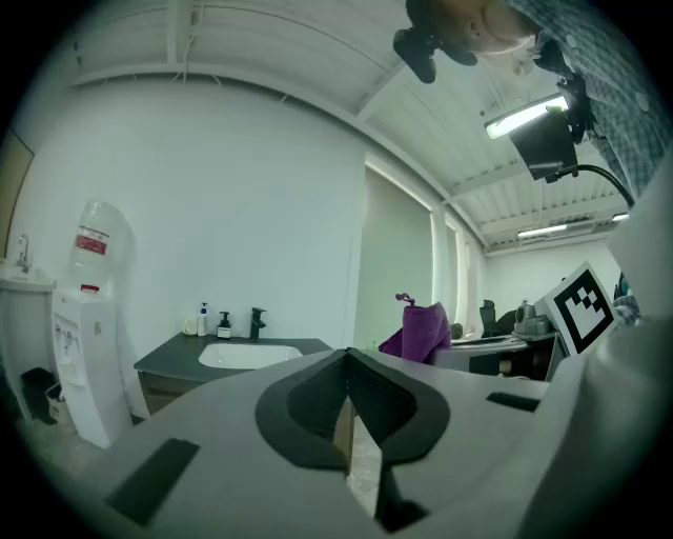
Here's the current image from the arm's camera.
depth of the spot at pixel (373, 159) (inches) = 62
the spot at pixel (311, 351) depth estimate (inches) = 31
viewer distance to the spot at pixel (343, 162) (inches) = 52
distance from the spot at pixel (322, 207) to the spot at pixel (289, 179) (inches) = 13
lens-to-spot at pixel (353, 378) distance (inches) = 4
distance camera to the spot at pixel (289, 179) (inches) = 41
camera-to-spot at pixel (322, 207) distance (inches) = 45
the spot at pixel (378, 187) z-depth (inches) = 66
